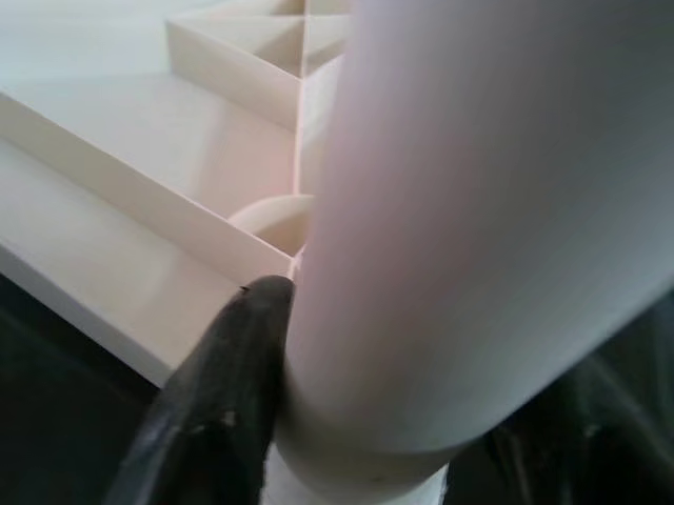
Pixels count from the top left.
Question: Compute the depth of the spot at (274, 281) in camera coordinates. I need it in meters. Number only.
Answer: 0.078

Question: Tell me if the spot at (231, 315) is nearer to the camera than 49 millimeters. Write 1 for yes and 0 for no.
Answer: 0

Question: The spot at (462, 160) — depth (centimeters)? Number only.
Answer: 5.0

